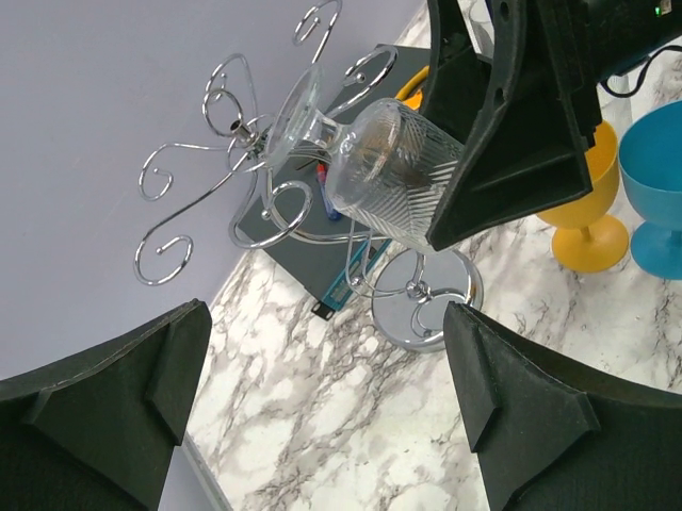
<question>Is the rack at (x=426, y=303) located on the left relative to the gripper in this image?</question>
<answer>No</answer>
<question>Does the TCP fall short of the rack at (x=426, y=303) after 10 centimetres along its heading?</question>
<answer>Yes</answer>
